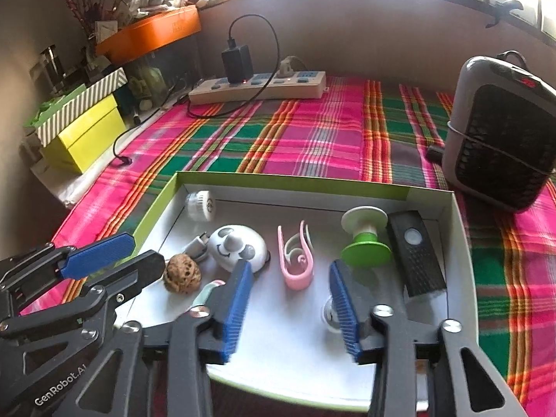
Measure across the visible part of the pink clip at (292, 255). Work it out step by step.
Actual size ≈ 2.1 cm
Edge pixels: (279, 257), (312, 254)
Apparent size = √((312 − 279)² + (257 − 254)²) = 33 px
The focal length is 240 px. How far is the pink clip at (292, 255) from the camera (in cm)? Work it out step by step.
Depth = focal length × actual size ÷ apparent size = 240 × 2.1 ÷ 33 = 15.3 cm
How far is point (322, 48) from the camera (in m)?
0.409
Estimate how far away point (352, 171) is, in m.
0.224
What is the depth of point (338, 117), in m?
0.301
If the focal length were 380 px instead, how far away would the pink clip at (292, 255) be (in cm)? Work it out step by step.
Depth = focal length × actual size ÷ apparent size = 380 × 2.1 ÷ 33 = 24.2 cm
